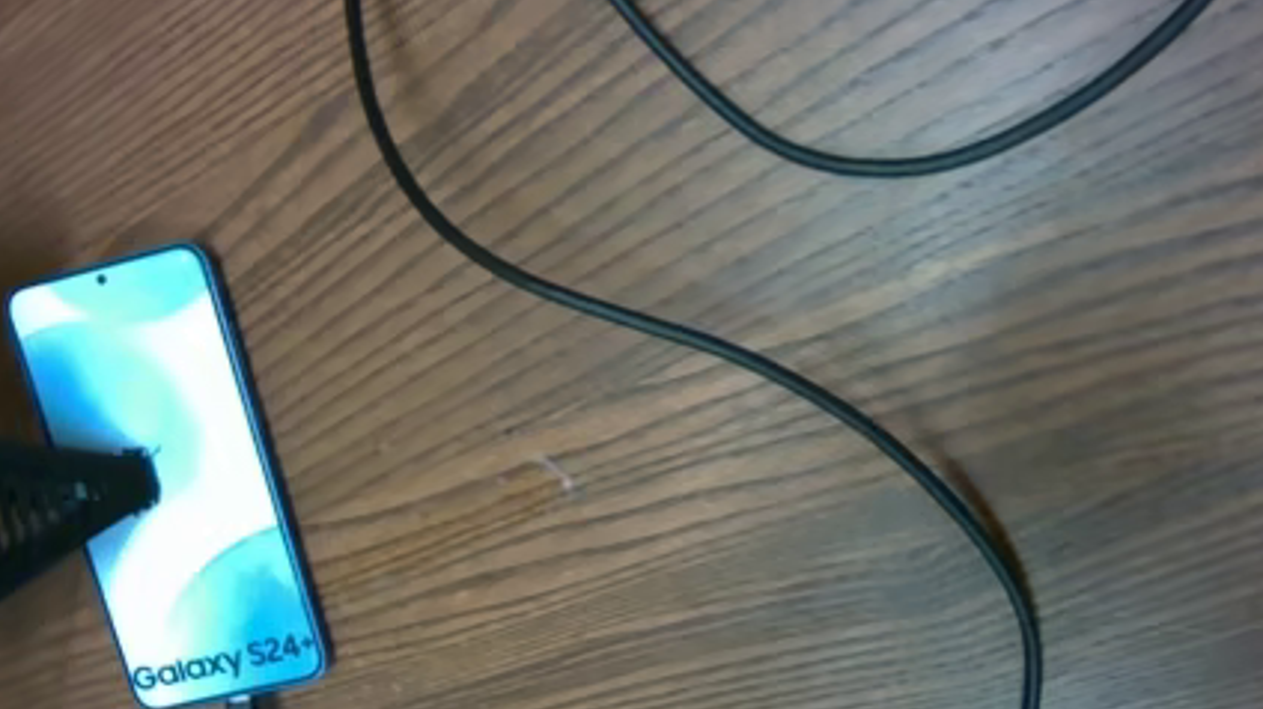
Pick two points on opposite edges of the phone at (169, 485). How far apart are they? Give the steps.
Real size ≈ 16.2 cm
Edge pixels: (104, 263), (231, 694)
Apparent size = √((231 - 104)² + (694 - 263)²) = 449 px
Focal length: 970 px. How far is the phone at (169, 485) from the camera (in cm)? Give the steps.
Depth = focal length · real size / apparent size = 970 · 16.2 / 449 = 35.0 cm
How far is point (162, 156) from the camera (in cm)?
33.0
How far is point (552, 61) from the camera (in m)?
0.279
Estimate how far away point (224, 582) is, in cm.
35.1
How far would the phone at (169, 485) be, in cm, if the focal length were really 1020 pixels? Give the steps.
Depth = focal length · real size / apparent size = 1020 · 16.2 / 449 = 36.8 cm
